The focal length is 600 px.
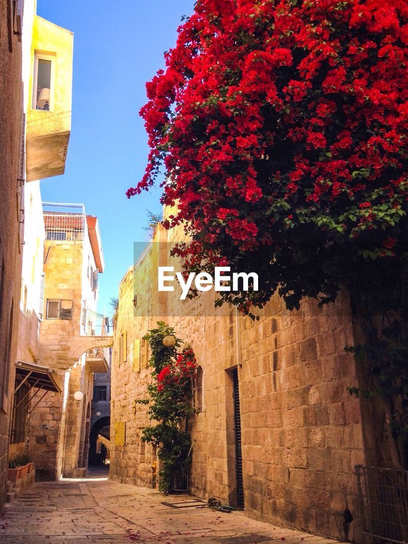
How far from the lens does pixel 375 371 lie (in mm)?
5915

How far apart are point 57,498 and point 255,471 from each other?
6243 millimetres

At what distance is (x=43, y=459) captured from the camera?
21.8 meters

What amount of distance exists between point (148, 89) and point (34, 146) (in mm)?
8653

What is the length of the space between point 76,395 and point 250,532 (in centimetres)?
1891

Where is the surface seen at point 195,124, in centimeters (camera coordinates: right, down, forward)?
(-7, -123, 500)

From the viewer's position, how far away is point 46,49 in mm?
13380

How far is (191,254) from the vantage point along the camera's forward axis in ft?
19.5

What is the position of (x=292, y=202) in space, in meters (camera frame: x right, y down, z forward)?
(0.73, -0.57, 4.93)

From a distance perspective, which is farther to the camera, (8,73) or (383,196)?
(8,73)

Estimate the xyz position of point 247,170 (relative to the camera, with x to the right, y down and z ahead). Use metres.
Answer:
(0.35, -0.82, 4.85)

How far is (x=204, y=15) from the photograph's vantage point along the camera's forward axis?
5135 millimetres

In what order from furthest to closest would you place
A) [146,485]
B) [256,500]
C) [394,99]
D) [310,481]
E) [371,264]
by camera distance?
[146,485] → [256,500] → [310,481] → [371,264] → [394,99]

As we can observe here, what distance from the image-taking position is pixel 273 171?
202 inches

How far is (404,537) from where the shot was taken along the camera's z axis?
5281 mm

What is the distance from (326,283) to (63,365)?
20.3 metres

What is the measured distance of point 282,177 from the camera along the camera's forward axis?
4984 mm

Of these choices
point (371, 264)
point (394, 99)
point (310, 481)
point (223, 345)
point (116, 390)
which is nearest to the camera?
point (394, 99)

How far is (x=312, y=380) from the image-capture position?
684 cm

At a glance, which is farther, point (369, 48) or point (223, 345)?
point (223, 345)

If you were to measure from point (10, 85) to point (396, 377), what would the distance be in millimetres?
4803

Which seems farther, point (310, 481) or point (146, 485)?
point (146, 485)

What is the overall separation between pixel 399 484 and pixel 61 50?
11.8 metres
